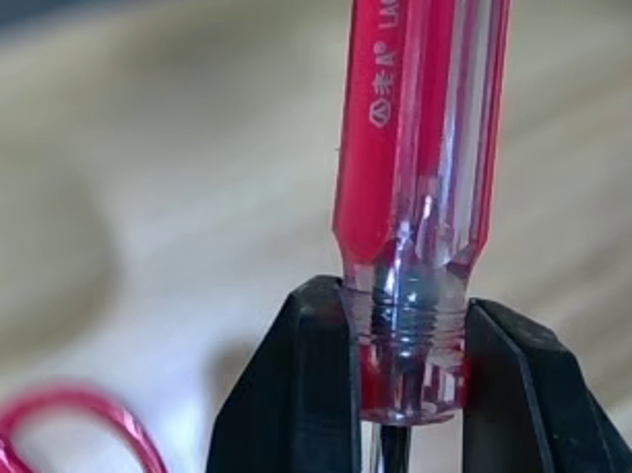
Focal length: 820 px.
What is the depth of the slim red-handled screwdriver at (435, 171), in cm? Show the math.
True size ≈ 2.2 cm
Opposite edges: (342, 163), (490, 176)
Apparent size = √((490 − 342)² + (176 − 163)²) = 149 px
Distance = focal length × true size / apparent size = 820 × 2.2 / 149 = 12.1 cm
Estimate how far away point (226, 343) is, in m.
0.29
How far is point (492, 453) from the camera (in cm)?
10.3
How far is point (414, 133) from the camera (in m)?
0.12
